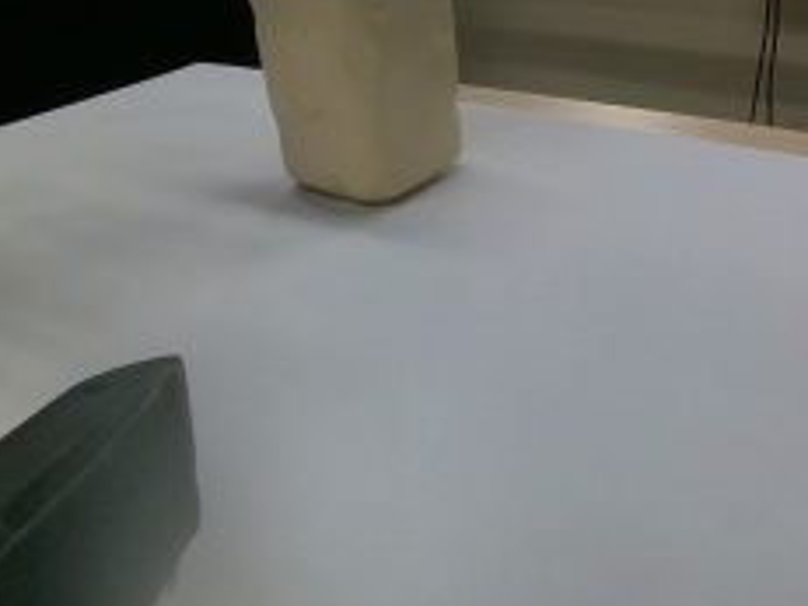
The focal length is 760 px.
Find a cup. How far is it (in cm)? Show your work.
Pixel: (362, 78)
Edge pixels: (266, 88), (457, 69)
Span in the image = √((457 − 266)² + (88 − 69)²) = 192 px
Actual span ≈ 9.8 cm
Depth = focal length × actual span / span in the image = 760 × 9.8 / 192 = 38.8 cm
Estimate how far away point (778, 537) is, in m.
0.202
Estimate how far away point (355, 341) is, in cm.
29.3
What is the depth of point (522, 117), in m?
0.506
